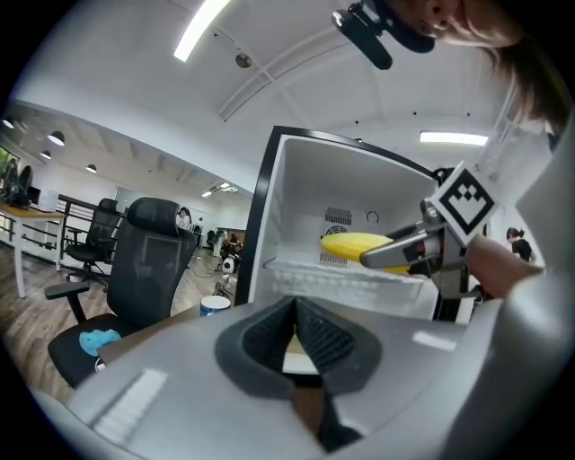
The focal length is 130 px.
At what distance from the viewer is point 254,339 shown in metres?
0.062

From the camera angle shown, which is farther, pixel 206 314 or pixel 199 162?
pixel 199 162

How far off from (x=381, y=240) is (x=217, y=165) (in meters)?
3.163

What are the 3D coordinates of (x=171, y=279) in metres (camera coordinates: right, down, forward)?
(-0.551, 0.240, 0.487)

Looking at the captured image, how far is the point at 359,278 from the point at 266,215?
209 millimetres

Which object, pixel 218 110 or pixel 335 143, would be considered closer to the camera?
pixel 335 143

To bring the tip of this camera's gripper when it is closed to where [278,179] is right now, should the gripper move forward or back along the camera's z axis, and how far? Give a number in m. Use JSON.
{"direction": "forward", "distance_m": 0.127}

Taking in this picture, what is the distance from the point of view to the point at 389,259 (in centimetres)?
14.9

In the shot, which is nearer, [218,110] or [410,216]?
[410,216]

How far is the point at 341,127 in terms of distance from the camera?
220.0cm

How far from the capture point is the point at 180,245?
54.2 cm

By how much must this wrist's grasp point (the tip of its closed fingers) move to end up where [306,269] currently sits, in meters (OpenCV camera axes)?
(0.022, 0.021, 0.126)

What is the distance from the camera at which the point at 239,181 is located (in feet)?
9.826

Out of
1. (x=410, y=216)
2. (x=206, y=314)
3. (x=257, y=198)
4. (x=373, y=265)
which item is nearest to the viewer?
(x=373, y=265)

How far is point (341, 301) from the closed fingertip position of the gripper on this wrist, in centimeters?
35.3

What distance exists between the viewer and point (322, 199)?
42.2 centimetres

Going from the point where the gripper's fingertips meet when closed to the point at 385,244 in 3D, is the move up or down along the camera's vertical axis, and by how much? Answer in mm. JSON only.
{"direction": "up", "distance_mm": 31}

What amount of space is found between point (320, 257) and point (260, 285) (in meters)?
0.230

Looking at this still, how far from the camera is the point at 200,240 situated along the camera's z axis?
4.339 metres

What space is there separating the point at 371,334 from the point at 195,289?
265.3 cm

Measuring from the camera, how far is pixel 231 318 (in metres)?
0.068

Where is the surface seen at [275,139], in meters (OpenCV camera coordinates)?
(-0.027, -0.164, 0.224)

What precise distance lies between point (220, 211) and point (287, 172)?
520.4 centimetres

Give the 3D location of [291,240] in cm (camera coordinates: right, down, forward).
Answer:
(0.4, 3.6, 40.3)

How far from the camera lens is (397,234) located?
0.205 meters

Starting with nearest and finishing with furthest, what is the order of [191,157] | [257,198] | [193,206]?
[257,198], [191,157], [193,206]

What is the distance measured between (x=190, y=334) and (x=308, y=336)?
78 millimetres
